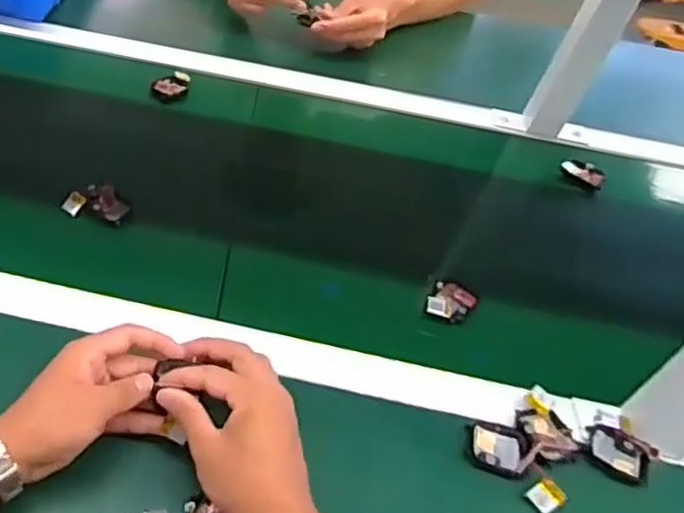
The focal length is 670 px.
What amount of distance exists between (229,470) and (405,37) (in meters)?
0.806

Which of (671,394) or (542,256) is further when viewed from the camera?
(542,256)

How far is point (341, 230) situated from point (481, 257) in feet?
1.329

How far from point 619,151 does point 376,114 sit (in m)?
0.522

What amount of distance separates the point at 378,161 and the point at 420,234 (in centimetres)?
16.0

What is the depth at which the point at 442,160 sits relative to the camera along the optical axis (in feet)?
4.297

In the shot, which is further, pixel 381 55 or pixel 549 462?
pixel 381 55

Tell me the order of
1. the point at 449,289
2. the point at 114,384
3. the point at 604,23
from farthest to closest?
the point at 604,23 → the point at 449,289 → the point at 114,384

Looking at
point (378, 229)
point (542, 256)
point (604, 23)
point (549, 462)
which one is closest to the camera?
point (549, 462)

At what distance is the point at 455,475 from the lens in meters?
0.590

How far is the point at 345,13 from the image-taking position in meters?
0.911

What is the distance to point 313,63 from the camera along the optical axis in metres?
0.998

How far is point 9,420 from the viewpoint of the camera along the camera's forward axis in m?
0.422

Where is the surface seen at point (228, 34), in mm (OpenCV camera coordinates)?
(-175, -343, 998)

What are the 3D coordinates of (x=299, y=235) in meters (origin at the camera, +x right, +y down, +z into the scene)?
(-0.094, -0.047, 1.393)

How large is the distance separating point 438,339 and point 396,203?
73.1cm

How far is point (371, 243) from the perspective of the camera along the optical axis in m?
1.385

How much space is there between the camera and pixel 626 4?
79.3 centimetres

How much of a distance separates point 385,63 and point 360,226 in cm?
42.4

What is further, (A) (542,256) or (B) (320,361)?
(A) (542,256)

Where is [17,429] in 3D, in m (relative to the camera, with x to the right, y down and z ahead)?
(-0.212, 0.114, 0.420)

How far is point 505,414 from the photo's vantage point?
60.7 cm

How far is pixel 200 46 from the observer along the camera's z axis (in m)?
0.996
